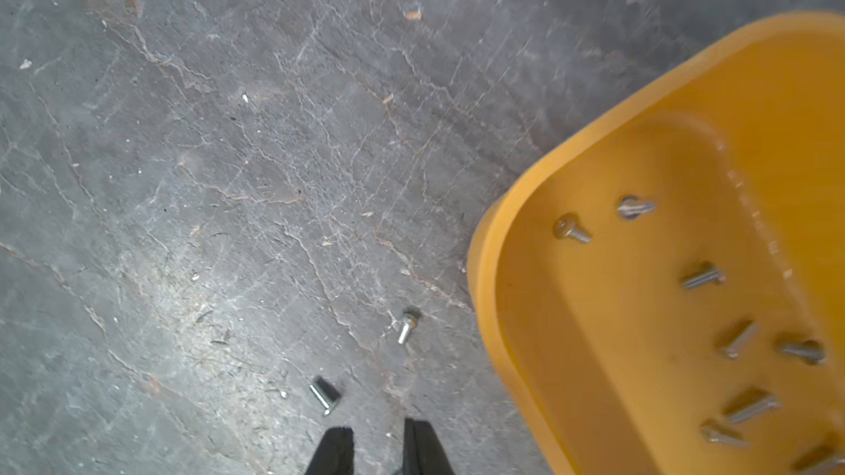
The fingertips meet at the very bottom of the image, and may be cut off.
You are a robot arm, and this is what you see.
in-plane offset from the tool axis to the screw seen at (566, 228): Right: 4in and up: 0in
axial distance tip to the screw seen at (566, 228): 4in
